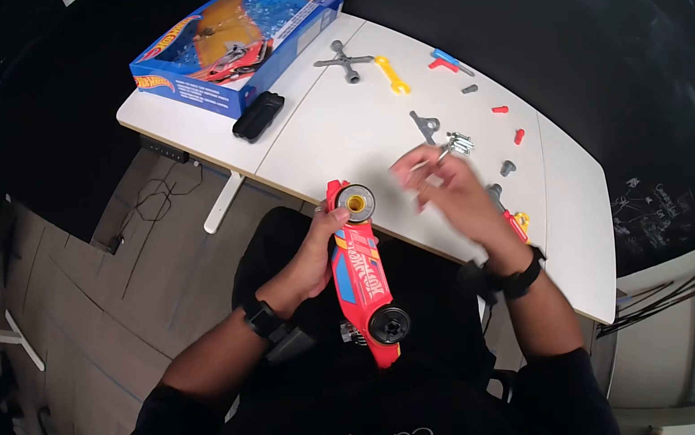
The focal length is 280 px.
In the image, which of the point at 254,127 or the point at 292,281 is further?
the point at 254,127

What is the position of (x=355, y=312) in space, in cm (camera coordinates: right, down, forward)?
(0.9, 11.0, 30.7)

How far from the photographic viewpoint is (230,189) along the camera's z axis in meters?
1.125

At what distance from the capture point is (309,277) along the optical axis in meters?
0.310

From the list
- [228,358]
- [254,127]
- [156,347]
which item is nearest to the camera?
[228,358]

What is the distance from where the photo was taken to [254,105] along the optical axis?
453 millimetres

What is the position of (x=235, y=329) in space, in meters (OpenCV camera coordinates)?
(-0.137, 0.135, 0.298)

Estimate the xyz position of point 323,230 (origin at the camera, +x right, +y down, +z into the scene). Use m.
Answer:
(-0.025, 0.014, 0.285)

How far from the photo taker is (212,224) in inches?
41.51

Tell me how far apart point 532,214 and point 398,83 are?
0.424 meters

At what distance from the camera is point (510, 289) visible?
27.8cm

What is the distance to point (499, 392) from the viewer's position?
0.392 meters

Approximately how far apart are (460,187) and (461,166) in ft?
0.081

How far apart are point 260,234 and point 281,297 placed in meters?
0.291

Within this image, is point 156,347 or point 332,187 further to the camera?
point 156,347

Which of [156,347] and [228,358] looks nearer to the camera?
[228,358]

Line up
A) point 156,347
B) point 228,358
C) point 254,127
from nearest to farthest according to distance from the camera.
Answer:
point 228,358 → point 254,127 → point 156,347

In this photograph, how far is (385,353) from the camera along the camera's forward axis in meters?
0.304

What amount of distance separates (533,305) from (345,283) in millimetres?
233

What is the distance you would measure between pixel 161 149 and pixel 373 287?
48.6 centimetres

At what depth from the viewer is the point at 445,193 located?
0.269 metres

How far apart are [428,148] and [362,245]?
13.0 cm

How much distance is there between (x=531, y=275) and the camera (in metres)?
0.262
